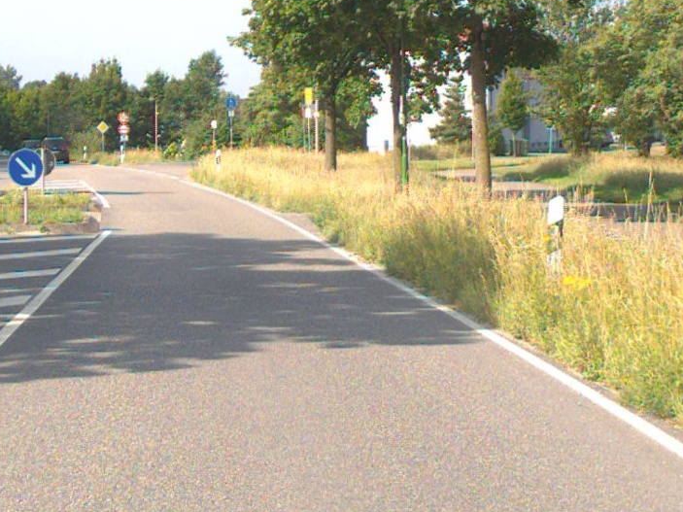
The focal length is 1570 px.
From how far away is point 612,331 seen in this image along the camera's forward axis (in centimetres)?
1101

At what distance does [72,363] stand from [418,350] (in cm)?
274

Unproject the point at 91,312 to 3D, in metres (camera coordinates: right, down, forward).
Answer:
(-2.31, 0.50, 14.48)

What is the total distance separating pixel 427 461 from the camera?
7895 millimetres

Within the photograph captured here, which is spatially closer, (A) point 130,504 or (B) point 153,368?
(A) point 130,504

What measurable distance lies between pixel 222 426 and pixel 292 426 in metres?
0.40

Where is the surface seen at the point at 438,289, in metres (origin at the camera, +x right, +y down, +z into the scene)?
(0.99, 0.32, 16.24)

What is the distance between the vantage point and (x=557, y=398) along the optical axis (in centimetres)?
997

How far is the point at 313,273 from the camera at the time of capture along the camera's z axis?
19172 millimetres

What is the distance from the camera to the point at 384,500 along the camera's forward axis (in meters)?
6.98

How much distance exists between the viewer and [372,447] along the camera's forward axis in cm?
829

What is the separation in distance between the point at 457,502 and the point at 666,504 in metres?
0.92

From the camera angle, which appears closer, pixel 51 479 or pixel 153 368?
pixel 51 479

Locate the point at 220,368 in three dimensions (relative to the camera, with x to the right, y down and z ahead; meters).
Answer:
(-0.85, 0.74, 10.98)

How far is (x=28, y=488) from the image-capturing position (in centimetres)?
717

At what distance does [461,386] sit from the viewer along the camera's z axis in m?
10.4

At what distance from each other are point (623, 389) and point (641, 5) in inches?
1818

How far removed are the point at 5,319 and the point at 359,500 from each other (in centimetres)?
744

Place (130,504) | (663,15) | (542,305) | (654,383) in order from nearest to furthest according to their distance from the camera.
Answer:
(130,504), (654,383), (542,305), (663,15)

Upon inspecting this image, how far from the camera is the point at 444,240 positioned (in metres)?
17.5

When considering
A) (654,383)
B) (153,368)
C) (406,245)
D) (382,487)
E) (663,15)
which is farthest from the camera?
(663,15)

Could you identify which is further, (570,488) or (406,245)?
(406,245)

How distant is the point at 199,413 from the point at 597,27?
176ft
